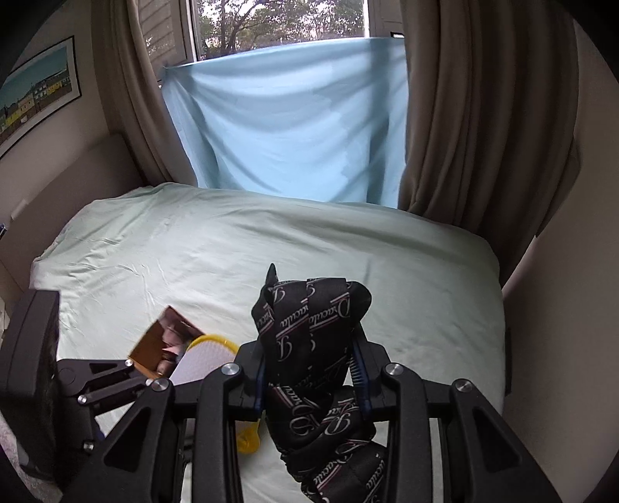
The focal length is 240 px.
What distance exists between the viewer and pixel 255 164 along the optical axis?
1013 millimetres

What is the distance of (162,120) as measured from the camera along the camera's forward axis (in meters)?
0.843

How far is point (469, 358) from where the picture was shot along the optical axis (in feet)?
1.317

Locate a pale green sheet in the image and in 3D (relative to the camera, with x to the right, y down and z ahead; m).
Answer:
[270, 247], at (-0.109, -0.045, 0.683)

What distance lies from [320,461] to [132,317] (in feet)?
2.324

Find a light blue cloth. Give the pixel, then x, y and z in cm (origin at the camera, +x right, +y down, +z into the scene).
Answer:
[286, 131], at (-8.9, -52.5, 84.5)

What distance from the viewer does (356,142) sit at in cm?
78.7

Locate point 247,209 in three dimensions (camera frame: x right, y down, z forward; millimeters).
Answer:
(-212, -189, 798)

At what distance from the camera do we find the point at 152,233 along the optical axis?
798 mm

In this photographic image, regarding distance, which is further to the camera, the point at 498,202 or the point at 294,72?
the point at 294,72

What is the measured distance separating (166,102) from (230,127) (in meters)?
0.424

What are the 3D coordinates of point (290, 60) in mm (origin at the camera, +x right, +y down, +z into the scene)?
(-64, -723, 616)

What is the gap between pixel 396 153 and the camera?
0.748 meters

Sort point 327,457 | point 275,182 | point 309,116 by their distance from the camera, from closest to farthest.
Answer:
point 327,457
point 309,116
point 275,182

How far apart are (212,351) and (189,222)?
78.2cm

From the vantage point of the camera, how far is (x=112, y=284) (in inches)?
24.95

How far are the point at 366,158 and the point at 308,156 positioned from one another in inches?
9.19

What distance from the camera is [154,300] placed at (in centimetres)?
58.3

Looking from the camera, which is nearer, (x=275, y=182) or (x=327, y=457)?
(x=327, y=457)
